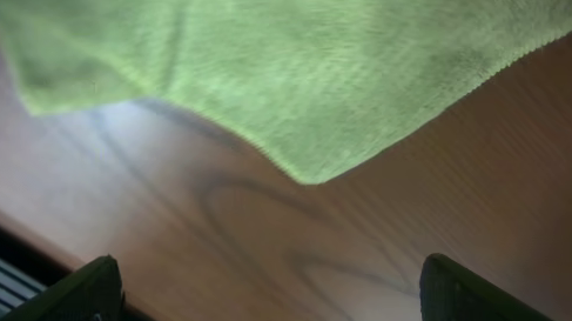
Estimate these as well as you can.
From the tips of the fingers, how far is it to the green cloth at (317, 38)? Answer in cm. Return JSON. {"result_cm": 14.9}
